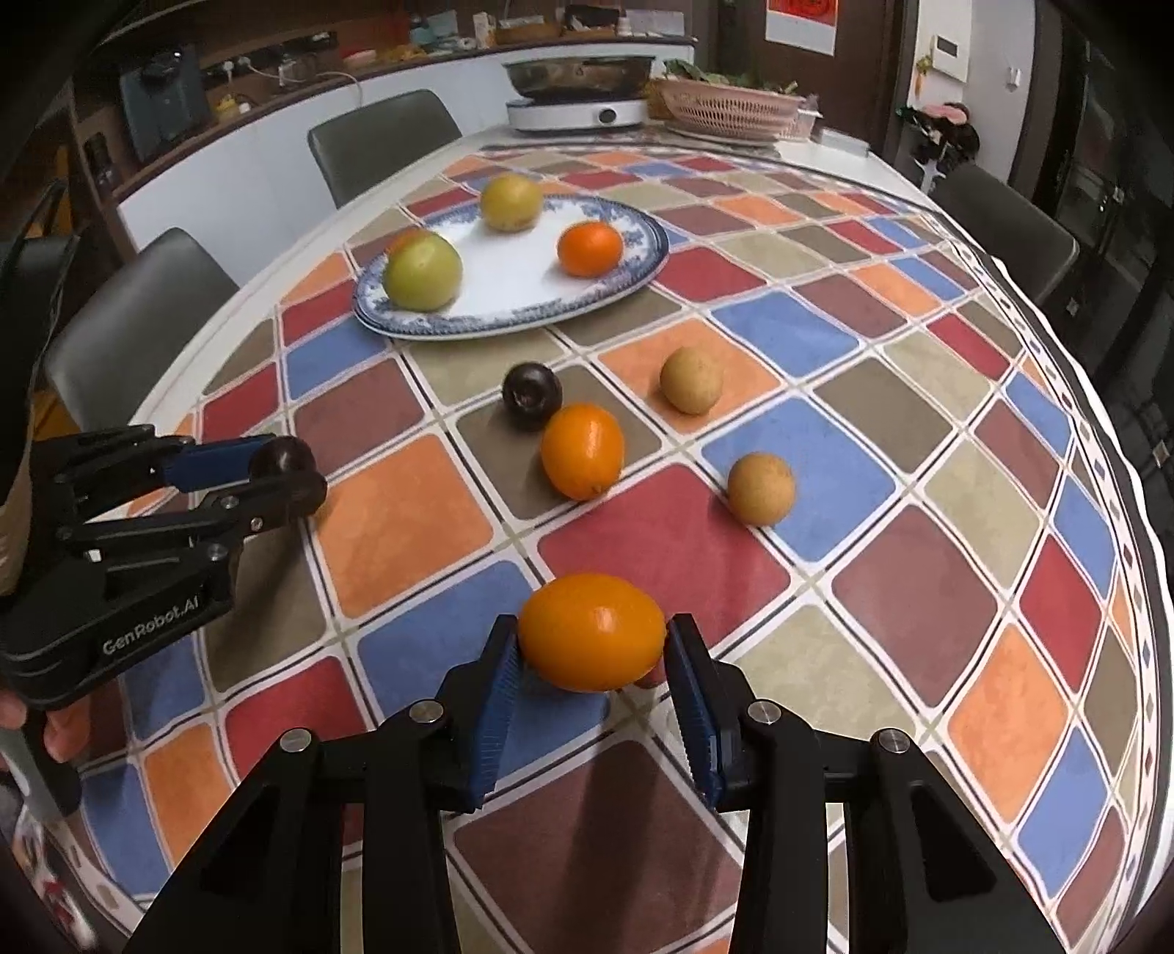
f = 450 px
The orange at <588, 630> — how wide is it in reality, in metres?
0.035

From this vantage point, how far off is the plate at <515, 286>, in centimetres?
25.0

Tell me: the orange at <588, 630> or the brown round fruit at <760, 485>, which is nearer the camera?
orange

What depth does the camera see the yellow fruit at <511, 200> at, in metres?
0.271

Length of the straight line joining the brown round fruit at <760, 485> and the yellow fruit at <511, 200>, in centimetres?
27.5

